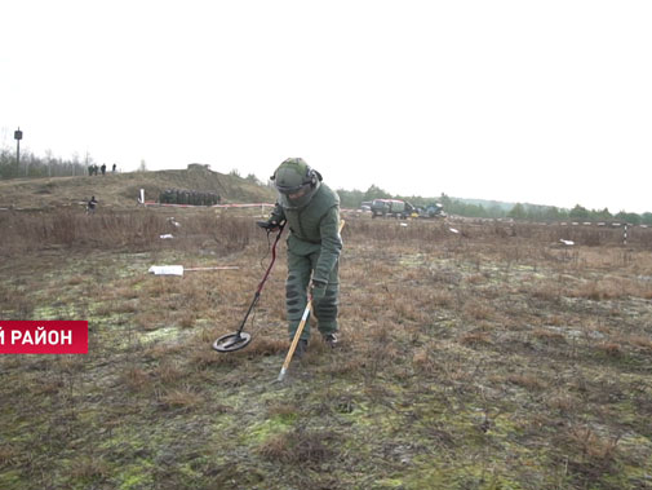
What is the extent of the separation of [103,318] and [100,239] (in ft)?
27.7

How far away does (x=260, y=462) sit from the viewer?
290 cm

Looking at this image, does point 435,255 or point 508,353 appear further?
point 435,255

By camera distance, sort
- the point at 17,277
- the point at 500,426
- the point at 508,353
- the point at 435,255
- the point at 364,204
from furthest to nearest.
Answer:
the point at 364,204 → the point at 435,255 → the point at 17,277 → the point at 508,353 → the point at 500,426

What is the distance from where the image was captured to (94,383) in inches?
168

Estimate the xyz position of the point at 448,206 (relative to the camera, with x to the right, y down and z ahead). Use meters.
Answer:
(21.96, -6.83, 70.96)

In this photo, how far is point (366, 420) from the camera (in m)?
3.35

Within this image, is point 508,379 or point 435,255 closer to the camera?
point 508,379

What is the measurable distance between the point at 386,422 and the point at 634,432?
1952 millimetres

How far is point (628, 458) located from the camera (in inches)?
108

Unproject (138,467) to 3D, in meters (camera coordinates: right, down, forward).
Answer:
(-1.19, 1.44, 2.93)

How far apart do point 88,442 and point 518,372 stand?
384cm

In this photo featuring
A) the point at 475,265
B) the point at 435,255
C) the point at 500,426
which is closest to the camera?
the point at 500,426

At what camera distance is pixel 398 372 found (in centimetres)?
424

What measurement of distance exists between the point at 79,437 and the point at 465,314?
5055mm

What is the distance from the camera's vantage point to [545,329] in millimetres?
5604

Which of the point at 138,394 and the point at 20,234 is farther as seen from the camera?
the point at 20,234

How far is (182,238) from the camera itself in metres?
14.5

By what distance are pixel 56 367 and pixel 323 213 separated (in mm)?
3180

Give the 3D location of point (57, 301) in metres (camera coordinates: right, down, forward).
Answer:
(-4.20, 0.89, 7.21)

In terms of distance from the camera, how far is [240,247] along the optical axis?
13.2 metres

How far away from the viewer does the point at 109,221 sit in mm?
15572

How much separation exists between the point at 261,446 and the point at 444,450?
129 cm
